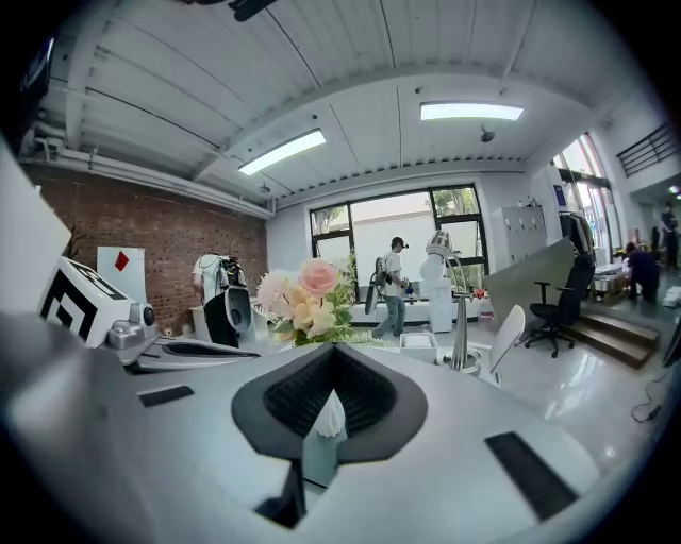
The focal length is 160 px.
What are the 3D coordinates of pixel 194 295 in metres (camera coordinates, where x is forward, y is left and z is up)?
(2.030, 2.289, -0.456)

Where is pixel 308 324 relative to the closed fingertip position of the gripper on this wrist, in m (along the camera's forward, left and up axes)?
(0.099, 0.033, -0.024)

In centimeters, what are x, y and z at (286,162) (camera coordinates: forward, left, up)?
(220.9, 81.3, 166.6)

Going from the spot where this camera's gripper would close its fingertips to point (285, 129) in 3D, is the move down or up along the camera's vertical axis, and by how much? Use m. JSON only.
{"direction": "up", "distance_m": 1.744}

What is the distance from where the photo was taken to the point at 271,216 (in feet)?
11.151

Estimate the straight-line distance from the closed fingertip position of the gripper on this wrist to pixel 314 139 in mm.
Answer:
1939

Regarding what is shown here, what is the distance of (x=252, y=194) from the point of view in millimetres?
3051

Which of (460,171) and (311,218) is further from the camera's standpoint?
(311,218)

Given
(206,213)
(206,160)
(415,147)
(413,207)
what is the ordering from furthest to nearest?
(413,207) > (206,213) > (415,147) > (206,160)

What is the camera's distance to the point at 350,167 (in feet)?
8.331

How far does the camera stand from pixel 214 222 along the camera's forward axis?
2434 millimetres

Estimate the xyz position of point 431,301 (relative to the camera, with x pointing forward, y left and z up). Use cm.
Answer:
(225.5, -144.0, -52.6)

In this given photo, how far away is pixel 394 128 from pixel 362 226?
1868 millimetres

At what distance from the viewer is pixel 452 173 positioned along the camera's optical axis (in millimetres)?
2306

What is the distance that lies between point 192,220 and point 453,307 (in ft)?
14.996

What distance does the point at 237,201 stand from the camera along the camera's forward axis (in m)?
2.522

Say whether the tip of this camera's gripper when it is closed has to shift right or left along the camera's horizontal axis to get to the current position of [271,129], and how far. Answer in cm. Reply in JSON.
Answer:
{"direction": "left", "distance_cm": 79.9}

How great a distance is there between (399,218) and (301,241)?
2.061m

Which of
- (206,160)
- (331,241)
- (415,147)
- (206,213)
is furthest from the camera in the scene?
(331,241)

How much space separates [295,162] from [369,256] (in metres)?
2.169

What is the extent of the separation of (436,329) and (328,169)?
3209 millimetres

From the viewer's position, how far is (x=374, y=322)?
291.1 centimetres

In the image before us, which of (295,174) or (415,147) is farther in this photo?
(295,174)

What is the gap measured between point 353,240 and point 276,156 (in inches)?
82.27

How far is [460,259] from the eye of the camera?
260.4cm

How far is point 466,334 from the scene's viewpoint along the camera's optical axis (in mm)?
385

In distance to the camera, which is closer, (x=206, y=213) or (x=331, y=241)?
(x=206, y=213)
